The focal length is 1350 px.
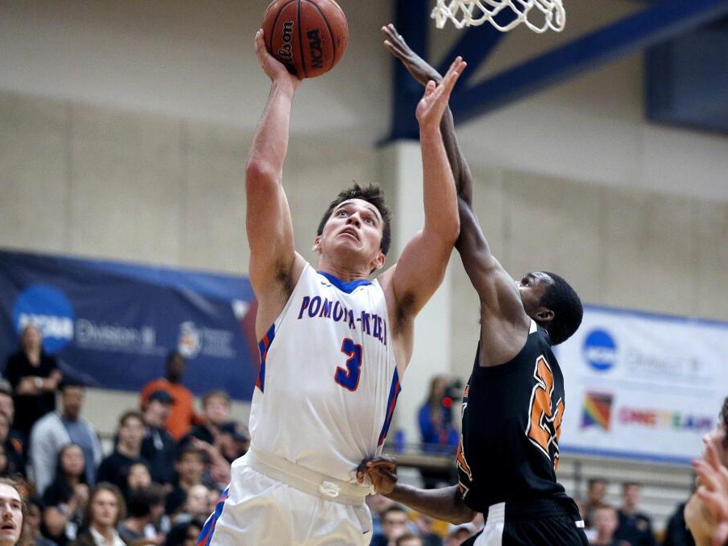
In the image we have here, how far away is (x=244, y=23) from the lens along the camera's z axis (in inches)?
702

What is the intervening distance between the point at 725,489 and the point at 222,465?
935cm

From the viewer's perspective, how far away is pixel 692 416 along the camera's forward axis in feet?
63.6

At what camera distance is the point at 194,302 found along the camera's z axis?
55.5ft

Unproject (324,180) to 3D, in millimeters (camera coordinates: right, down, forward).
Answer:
(-525, -1235, 18093)

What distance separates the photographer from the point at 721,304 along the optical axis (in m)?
20.5

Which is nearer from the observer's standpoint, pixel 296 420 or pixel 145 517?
pixel 296 420

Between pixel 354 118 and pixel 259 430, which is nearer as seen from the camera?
pixel 259 430

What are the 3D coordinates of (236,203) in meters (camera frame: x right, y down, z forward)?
(-1.67, -0.91, 17.73)

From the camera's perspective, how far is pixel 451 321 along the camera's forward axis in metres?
18.7

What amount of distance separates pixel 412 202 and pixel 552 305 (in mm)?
12052

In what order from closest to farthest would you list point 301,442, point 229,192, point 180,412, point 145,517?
point 301,442 → point 145,517 → point 180,412 → point 229,192

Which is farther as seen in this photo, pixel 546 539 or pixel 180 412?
pixel 180 412

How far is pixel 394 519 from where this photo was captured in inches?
488

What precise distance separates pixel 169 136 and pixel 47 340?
3191mm

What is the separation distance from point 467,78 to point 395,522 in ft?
25.2

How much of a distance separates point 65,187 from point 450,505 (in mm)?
11580

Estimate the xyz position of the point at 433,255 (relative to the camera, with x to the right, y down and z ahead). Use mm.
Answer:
(294, -75, 5671)

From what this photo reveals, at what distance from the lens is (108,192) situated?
16883 millimetres

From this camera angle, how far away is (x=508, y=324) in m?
5.64

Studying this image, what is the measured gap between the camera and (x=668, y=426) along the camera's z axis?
63.1ft

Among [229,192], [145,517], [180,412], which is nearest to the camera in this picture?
[145,517]

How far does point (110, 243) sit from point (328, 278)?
11.4 m
